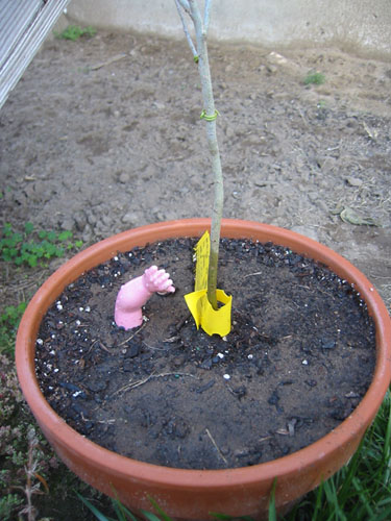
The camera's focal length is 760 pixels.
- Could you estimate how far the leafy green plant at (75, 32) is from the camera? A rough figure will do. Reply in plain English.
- Its depth is about 1972mm.
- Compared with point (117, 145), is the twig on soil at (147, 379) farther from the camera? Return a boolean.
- False
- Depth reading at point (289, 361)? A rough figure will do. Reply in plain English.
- 778mm or so.
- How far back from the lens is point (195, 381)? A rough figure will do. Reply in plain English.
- I'd estimate 764mm.
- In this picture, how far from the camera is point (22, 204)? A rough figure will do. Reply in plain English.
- That's 1323mm.
